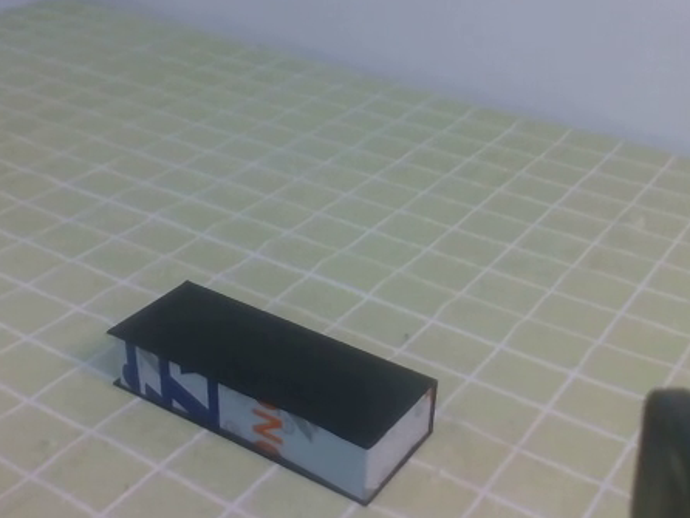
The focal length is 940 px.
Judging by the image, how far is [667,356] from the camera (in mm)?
587

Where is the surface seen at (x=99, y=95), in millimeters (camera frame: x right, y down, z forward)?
(-238, -159, 926)

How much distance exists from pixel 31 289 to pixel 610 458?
384 mm

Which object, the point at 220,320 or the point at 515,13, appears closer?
the point at 220,320

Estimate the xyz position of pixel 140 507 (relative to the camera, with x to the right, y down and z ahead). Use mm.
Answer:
(-103, 125, 470)

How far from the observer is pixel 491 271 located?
26.47 inches

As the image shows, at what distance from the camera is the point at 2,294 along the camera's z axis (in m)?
0.624

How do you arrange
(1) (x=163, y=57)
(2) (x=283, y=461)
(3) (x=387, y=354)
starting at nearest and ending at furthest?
1. (2) (x=283, y=461)
2. (3) (x=387, y=354)
3. (1) (x=163, y=57)

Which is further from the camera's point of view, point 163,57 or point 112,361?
point 163,57

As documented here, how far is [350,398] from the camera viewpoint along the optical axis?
1.565 ft

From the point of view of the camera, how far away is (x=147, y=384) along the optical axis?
51.8cm

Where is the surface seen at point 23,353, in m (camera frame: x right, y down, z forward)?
(-0.195, 0.057, 0.574)

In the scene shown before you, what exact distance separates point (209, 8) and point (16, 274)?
49.5cm

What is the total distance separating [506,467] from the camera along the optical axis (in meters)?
0.493

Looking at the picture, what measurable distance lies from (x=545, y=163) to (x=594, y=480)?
1.329ft

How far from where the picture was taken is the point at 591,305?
636 millimetres

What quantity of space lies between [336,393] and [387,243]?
237 mm

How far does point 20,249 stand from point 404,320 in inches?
11.02

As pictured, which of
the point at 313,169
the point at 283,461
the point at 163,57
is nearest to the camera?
the point at 283,461

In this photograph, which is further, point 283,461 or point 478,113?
point 478,113

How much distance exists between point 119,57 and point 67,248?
1.315 feet

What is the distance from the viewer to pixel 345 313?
617 mm

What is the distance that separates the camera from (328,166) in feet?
2.656
